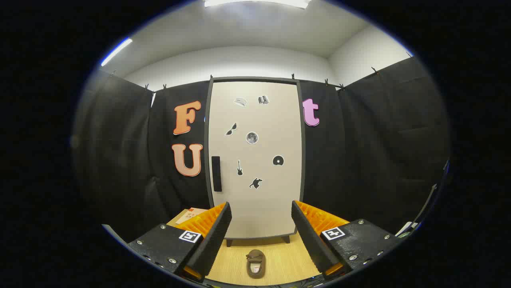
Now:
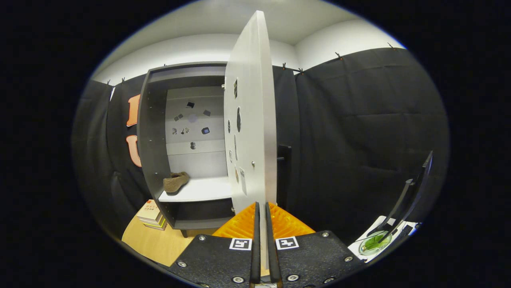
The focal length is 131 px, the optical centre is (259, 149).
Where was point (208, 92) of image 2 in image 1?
hidden
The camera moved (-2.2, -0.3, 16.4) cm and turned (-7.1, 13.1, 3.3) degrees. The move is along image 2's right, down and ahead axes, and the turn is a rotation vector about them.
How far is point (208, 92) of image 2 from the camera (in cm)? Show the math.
In image 1: hidden, so can't triangulate
Estimated depth ≈ 69.1 cm
